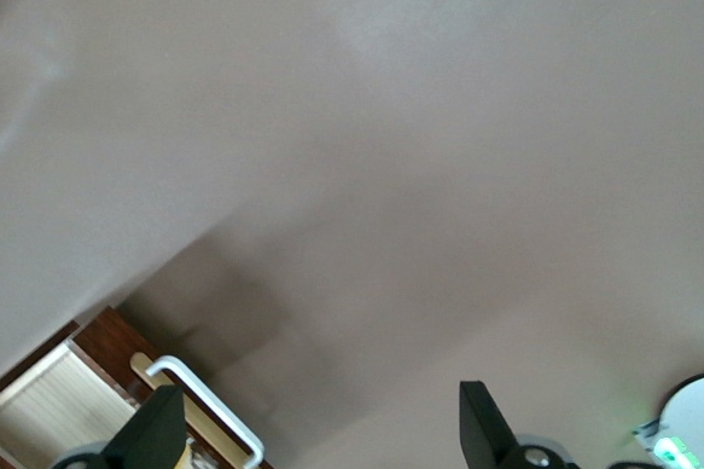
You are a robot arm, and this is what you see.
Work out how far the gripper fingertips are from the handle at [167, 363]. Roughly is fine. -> approx 40 cm
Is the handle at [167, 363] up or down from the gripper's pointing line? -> down
